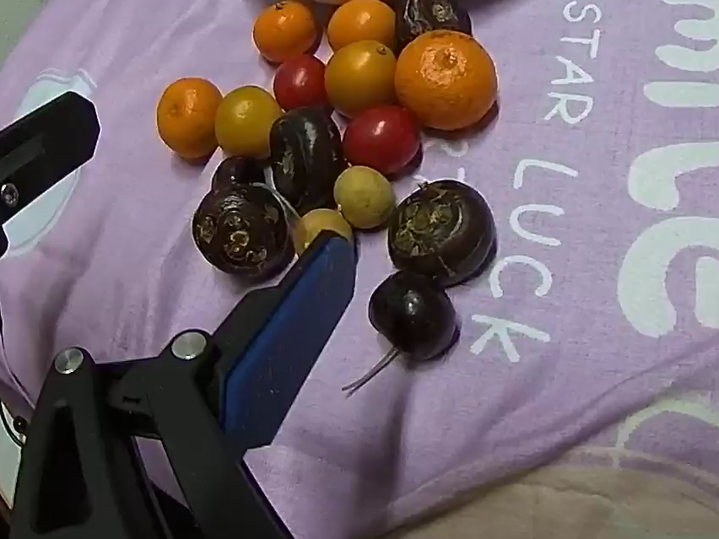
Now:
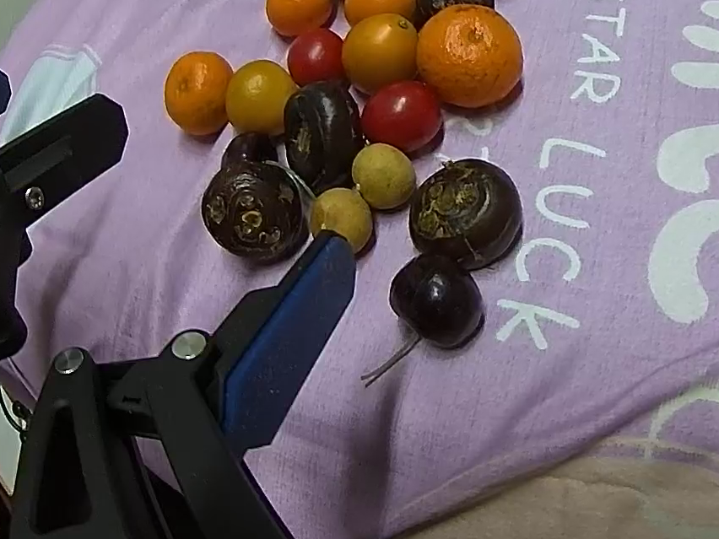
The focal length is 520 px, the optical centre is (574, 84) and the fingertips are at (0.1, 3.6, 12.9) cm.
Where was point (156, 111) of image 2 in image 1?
[148, 135]
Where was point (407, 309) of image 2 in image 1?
[384, 324]
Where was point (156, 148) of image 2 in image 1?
[148, 170]
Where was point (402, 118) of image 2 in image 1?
[381, 141]
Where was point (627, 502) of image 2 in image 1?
[596, 509]
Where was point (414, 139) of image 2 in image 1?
[393, 161]
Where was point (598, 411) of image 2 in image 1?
[566, 420]
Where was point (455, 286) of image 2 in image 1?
[429, 302]
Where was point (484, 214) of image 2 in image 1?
[457, 232]
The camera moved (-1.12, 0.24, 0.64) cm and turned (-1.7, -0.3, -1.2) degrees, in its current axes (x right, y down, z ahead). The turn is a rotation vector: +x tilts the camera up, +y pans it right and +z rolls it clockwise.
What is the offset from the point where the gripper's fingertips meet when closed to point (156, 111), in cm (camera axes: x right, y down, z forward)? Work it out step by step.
Same point in image 1: (148, 135)
Lens distortion: too large to triangulate
Depth by eye ≈ 21.8 cm
Right of the camera ≈ -23.1 cm
Down from the camera ≈ 1.5 cm
From the fingertips = (right, down, depth) − fingertips = (-23.1, 1.5, 21.8) − (0.1, 3.6, 12.9) = (-23.2, -2.1, 8.9) cm
Between the fingers? no
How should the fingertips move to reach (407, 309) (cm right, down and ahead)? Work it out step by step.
Same point in image 1: (384, 324)
Lens distortion: too large to triangulate
Depth by eye ≈ 14.4 cm
Right of the camera ≈ -5.2 cm
Down from the camera ≈ 7.0 cm
From the fingertips = (right, down, depth) − fingertips = (-5.2, 7.0, 14.4) − (0.1, 3.6, 12.9) = (-5.3, 3.4, 1.5) cm
Between the fingers? no
